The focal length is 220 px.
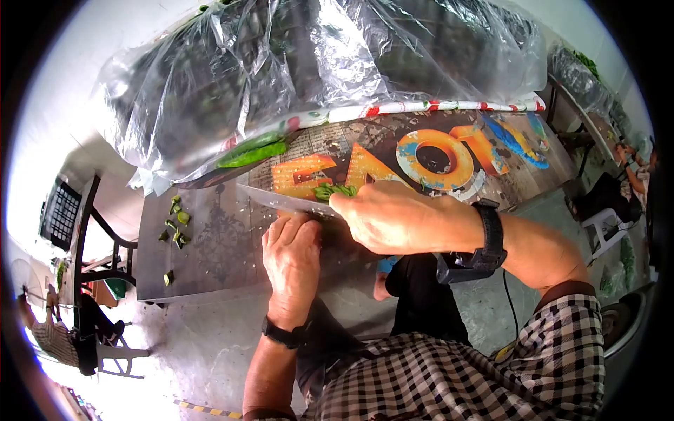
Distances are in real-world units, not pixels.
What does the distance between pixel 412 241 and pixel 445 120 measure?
1.186ft

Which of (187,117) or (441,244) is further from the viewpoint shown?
(187,117)

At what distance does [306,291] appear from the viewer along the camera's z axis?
9.91 inches

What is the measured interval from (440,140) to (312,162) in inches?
9.90

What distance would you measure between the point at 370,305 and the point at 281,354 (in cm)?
76.4

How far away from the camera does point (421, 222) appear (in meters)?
0.17

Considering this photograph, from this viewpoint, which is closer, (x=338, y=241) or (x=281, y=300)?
(x=281, y=300)

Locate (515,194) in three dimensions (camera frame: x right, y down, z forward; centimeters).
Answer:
(34.7, -4.4, 30.7)

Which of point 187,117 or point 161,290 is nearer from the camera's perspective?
point 161,290

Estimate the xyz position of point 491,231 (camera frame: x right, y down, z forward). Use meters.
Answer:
(0.132, 0.013, 0.149)

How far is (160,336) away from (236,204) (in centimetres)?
140.3

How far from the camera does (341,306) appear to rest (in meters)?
0.95

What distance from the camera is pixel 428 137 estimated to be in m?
0.37

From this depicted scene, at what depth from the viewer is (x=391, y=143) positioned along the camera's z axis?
14.80 inches

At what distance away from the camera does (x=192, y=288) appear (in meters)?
0.30

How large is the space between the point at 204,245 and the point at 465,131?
563 mm

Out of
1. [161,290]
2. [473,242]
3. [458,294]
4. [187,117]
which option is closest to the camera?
[473,242]

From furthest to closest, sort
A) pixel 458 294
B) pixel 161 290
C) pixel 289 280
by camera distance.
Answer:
pixel 458 294 → pixel 161 290 → pixel 289 280

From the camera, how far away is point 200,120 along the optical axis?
377 millimetres

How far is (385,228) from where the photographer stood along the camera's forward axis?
0.619ft

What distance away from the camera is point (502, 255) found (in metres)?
0.15

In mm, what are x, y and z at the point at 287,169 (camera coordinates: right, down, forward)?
(-87, -86, 373)

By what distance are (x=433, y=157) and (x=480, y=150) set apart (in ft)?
0.39
